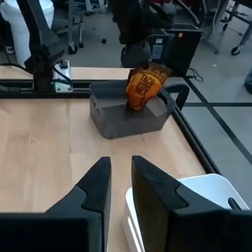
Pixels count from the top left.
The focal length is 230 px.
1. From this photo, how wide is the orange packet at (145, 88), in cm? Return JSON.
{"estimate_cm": 7.8}
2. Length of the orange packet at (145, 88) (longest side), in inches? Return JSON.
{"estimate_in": 4.9}
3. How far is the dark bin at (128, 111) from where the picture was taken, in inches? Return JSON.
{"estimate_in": 22.5}
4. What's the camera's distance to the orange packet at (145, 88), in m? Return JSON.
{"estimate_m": 0.534}
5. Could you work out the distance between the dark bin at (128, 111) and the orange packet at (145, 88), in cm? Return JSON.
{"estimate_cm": 7.2}
